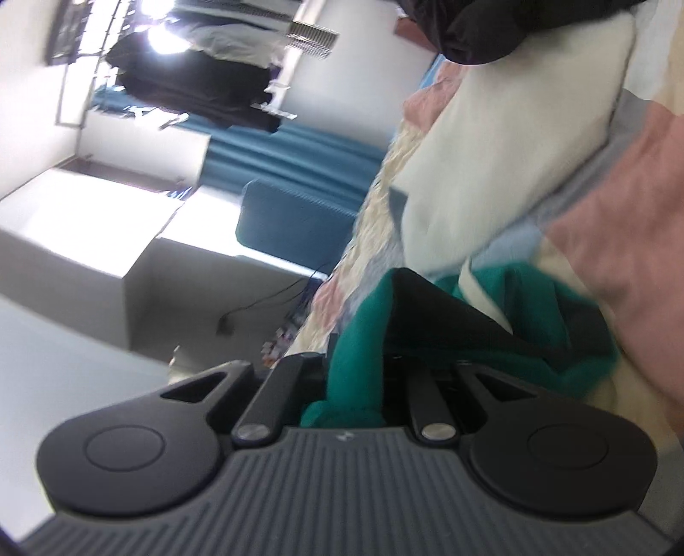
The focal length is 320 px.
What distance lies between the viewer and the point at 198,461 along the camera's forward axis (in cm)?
4.5

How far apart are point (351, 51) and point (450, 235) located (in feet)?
7.255

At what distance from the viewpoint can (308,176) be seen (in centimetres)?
219.6

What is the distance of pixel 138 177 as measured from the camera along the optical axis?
1864mm

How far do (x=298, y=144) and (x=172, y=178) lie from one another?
0.975m

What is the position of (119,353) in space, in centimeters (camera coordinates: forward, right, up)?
(123.5, -113.5, -41.9)

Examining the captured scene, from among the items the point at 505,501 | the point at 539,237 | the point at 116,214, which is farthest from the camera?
the point at 116,214

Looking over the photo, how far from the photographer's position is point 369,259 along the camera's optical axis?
754 millimetres

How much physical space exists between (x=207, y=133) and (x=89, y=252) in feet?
4.184

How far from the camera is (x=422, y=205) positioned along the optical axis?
0.454 meters

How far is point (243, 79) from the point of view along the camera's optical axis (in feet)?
3.622

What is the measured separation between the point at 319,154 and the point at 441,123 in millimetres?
1891

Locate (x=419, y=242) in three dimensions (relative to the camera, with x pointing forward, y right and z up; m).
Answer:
(0.442, 0.101, 0.038)

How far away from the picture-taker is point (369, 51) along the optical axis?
1964 mm

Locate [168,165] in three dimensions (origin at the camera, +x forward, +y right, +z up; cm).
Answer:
(196.7, -130.9, 76.0)

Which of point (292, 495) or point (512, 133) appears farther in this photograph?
point (512, 133)

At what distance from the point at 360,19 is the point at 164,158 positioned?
1.777m

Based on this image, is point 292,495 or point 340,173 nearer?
point 292,495

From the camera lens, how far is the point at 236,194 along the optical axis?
222.6cm

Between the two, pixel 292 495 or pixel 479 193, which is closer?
pixel 292 495

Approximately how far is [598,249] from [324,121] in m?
2.321

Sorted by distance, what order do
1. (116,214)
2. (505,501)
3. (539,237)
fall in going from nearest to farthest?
(505,501)
(539,237)
(116,214)

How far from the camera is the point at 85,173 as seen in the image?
5.269 feet
